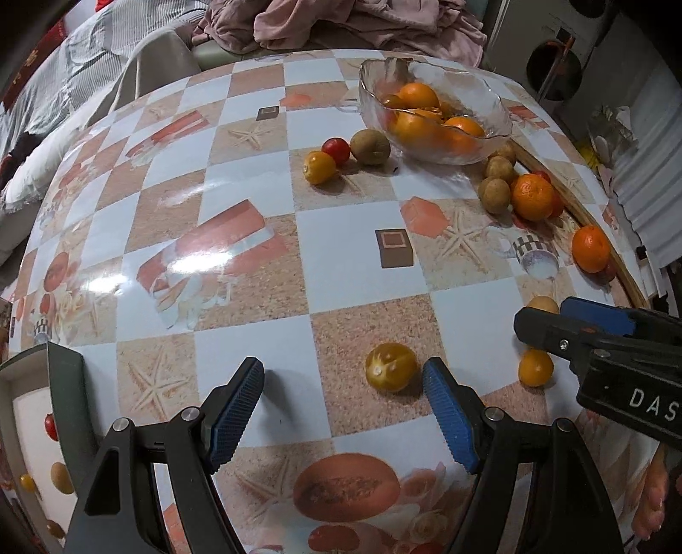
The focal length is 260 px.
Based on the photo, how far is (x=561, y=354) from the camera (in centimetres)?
8.8

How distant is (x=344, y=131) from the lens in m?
0.187

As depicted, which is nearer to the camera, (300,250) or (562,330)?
(562,330)

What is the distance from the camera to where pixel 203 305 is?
133mm

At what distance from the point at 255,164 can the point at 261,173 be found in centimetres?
1.2

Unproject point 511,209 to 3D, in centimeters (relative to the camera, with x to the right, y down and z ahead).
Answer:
(13.1, -6.4, 16.8)

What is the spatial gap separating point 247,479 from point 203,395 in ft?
0.164

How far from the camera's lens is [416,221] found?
15.7 centimetres

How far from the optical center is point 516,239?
0.158 meters

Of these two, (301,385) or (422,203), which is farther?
(422,203)

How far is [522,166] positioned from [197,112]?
0.337 meters

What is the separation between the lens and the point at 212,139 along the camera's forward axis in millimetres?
182

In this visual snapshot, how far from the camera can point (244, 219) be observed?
0.152 m

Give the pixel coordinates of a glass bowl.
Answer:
[493, 127]

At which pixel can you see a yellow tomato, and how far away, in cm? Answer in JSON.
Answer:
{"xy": [391, 367], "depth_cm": 10.7}

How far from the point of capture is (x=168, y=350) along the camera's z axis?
123 millimetres

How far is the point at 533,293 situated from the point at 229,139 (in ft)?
0.863

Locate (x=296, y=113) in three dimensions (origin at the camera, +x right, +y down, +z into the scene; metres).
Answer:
(-0.043, -0.161, 0.195)
